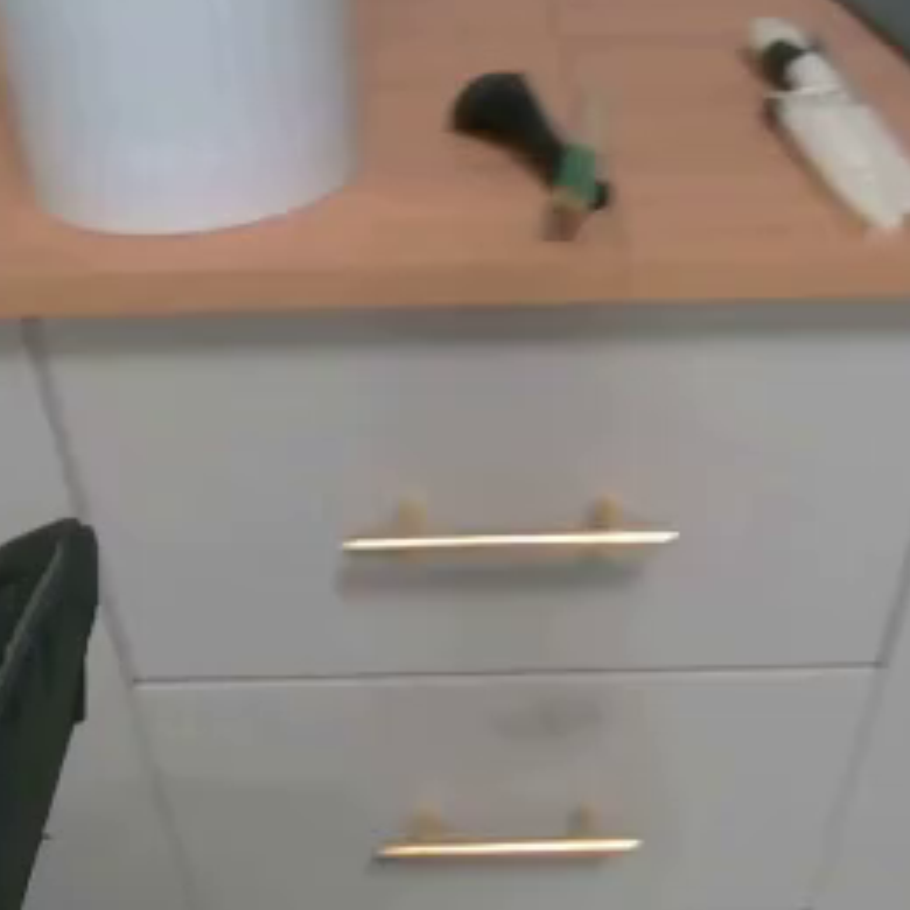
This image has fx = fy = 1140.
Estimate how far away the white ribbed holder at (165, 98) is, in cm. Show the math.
True size ≈ 13.4 cm
Opposite edges: (12, 98), (351, 98)
Size in the image = 351 − 12 = 339 px
Distance from the camera = focal length × true size ÷ size in the image = 1140 × 13.4 ÷ 339 = 45.1 cm
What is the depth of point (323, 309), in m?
0.460
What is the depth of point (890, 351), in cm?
46.5
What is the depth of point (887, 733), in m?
0.608
